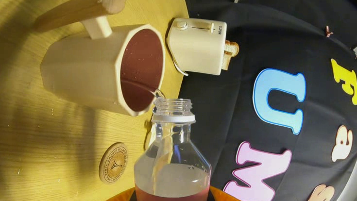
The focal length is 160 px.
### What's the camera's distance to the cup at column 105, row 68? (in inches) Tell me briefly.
Approximately 3.3 inches.

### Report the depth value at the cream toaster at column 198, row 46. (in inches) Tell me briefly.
About 15.2 inches.

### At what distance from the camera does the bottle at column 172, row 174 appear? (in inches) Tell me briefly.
It's about 3.6 inches away.

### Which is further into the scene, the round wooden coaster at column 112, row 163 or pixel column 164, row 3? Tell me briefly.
That's pixel column 164, row 3.

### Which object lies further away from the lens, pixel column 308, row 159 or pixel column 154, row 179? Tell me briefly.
I think pixel column 308, row 159.

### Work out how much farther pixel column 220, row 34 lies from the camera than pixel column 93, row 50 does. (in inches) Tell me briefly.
About 11.7 inches further away.

